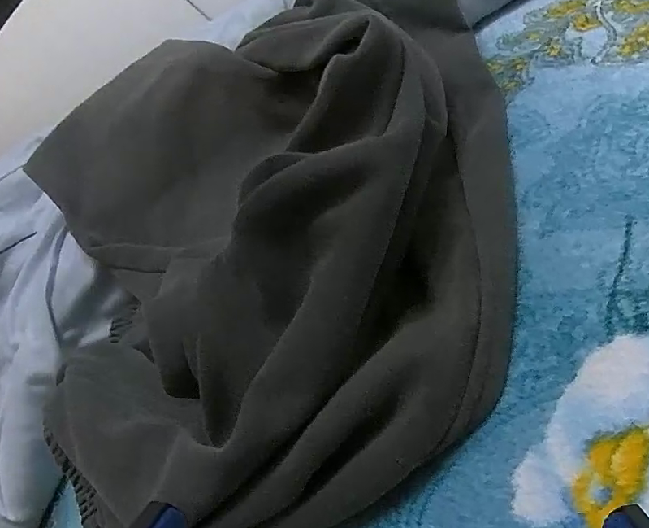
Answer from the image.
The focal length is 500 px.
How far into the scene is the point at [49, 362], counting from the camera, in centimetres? about 35cm
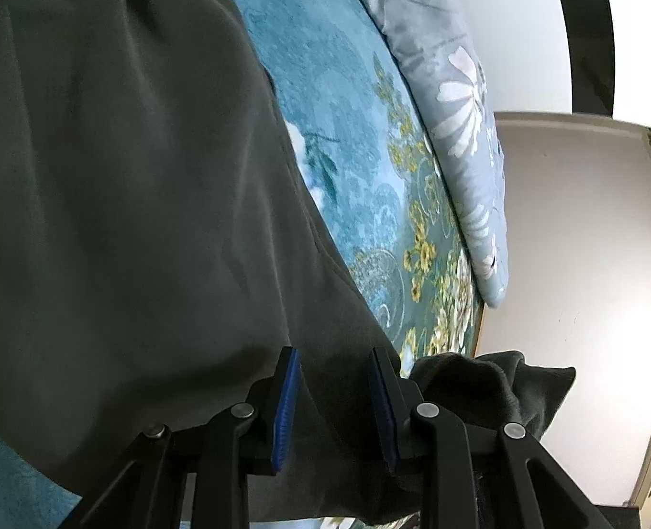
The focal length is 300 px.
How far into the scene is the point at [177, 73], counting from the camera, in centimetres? about 9cm
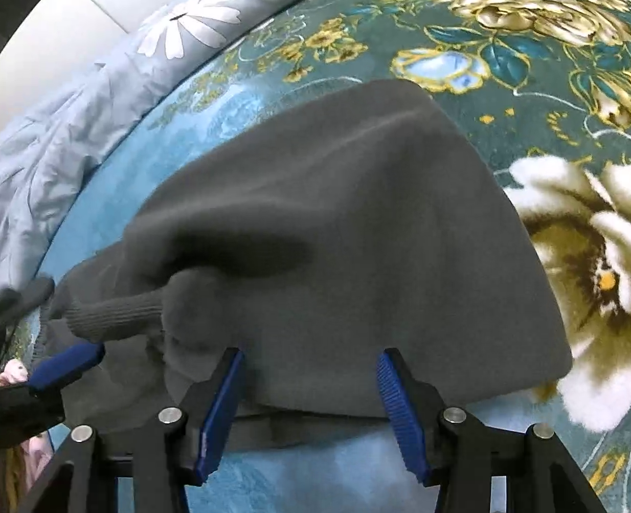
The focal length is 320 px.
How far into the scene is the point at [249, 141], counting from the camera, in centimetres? about 16cm
